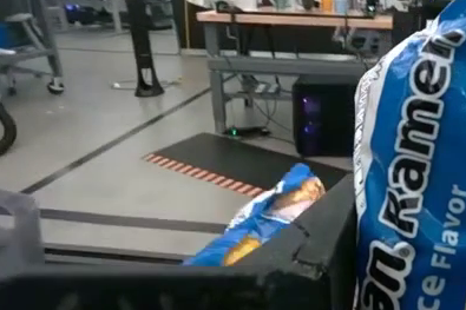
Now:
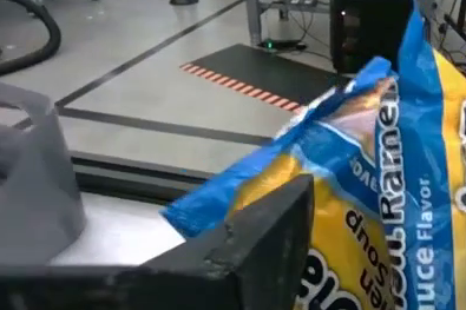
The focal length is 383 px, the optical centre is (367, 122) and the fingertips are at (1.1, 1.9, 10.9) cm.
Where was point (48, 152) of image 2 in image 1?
[27, 245]
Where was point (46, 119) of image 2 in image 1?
[28, 217]
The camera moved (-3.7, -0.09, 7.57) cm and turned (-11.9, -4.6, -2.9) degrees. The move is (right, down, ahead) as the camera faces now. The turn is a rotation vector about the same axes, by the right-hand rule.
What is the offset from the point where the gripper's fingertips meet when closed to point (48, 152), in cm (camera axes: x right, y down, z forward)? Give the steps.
Same point in image 1: (27, 245)
Lens distortion: small
Without the rotation = (27, 245) rotated by (11.9, 4.6, 2.9) degrees = (86, 142)
Parallax in x = 86 - 48 = 38 px
Pixels from centre = 86 - 367 = -281 px
Depth = (focal length × move right - pixels from centre × move ahead) / parallax = (383 × (-3.7) - (-281) × 7.57) / 38 = (-1417.1 - (-2127.17)) / 38 = 710.07 / 38 = 18.7 cm
Right of the camera ≈ -15.8 cm
Down from the camera ≈ 1.5 cm
Offset = (right, down, depth) - fingertips = (-15.8, 1.5, 18.7) - (1.1, 1.9, 10.9) = (-16.9, -0.4, 7.8) cm
Between the fingers? no
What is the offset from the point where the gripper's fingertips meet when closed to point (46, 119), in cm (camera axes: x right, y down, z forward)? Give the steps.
Same point in image 1: (28, 217)
Lens distortion: small
Without the rotation = (28, 217) rotated by (11.9, 4.6, 2.9) degrees = (84, 117)
Parallax in x = 84 - 46 = 38 px
Pixels from centre = 84 - 367 = -283 px
Depth = (focal length × move right - pixels from centre × move ahead) / parallax = (383 × (-3.7) - (-283) × 7.57) / 38 = (-1417.1 - (-2142.31)) / 38 = 725.21 / 38 = 19.1 cm
Right of the camera ≈ -16.2 cm
Down from the camera ≈ -0.2 cm
Offset = (right, down, depth) - fingertips = (-16.2, -0.2, 19.1) - (1.1, 1.9, 10.9) = (-17.3, -2.1, 8.2) cm
Between the fingers? no
